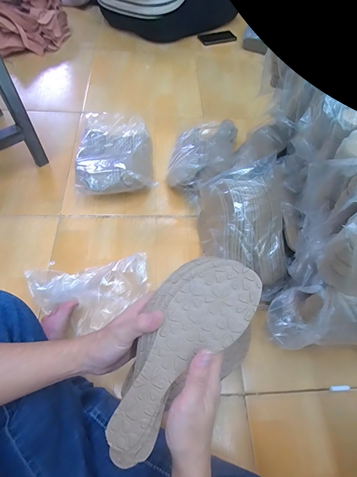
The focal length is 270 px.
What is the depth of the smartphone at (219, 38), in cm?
116.4
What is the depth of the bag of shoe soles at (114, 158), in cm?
73.0
